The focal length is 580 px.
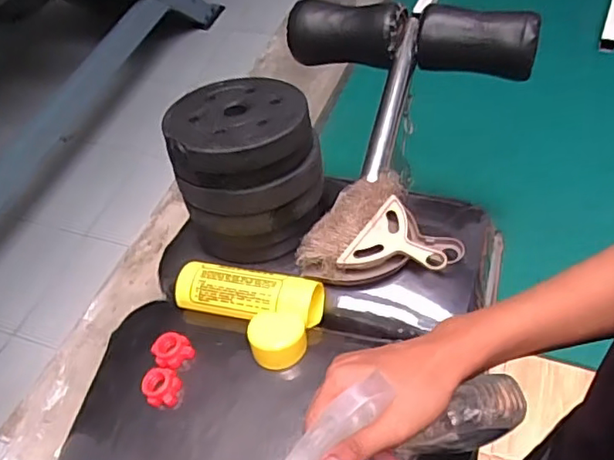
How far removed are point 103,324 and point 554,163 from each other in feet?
4.267

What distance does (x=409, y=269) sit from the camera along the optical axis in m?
0.739

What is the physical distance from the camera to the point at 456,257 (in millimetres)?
736

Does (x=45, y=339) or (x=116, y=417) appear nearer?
(x=116, y=417)

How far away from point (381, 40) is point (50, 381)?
1.073 meters

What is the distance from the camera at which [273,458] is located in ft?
2.027

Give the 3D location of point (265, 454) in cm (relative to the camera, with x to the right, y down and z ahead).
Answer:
(-4.4, 23.7, 61.9)

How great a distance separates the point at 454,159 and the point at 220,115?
0.977 metres

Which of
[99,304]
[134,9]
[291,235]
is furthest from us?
[134,9]

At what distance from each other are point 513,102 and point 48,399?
137.0 cm

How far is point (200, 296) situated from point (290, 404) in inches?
7.13

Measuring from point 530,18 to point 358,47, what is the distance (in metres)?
0.328

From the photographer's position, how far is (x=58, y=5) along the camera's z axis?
7.207ft

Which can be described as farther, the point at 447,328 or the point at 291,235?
the point at 291,235

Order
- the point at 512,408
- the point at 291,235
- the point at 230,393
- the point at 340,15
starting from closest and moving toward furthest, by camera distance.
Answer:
1. the point at 512,408
2. the point at 230,393
3. the point at 291,235
4. the point at 340,15

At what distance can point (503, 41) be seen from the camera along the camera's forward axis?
41.34 inches

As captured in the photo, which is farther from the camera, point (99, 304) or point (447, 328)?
point (99, 304)

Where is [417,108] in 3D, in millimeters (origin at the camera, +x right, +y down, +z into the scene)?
(272, -299, 1415)

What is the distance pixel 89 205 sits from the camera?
231.0cm

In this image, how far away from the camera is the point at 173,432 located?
639mm

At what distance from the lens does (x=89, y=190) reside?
2.331 meters

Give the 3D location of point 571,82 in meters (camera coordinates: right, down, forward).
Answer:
(0.789, -0.441, 1.686)

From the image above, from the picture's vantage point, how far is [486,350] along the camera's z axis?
37.2cm
